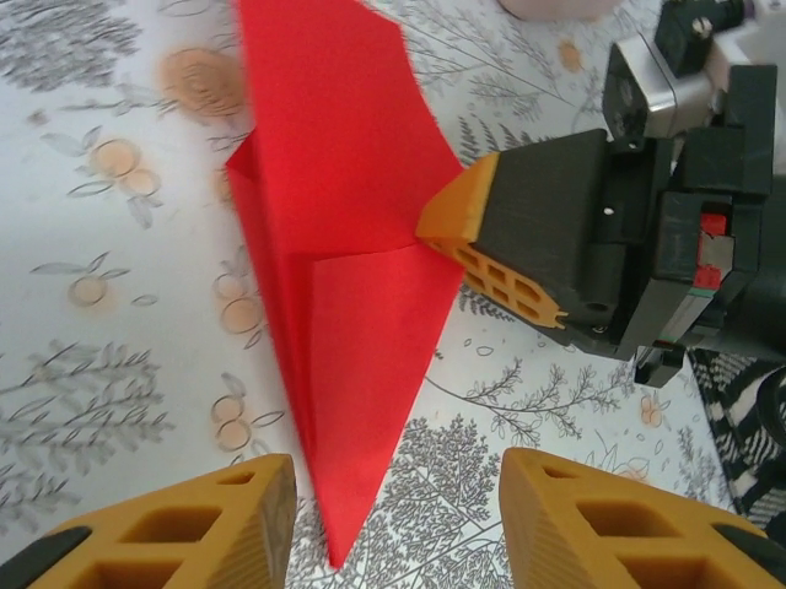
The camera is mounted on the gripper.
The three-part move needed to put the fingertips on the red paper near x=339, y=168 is 20 mm left, 38 mm up and 105 mm forward.
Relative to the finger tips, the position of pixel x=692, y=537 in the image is lower.
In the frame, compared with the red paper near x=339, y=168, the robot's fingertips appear lower.
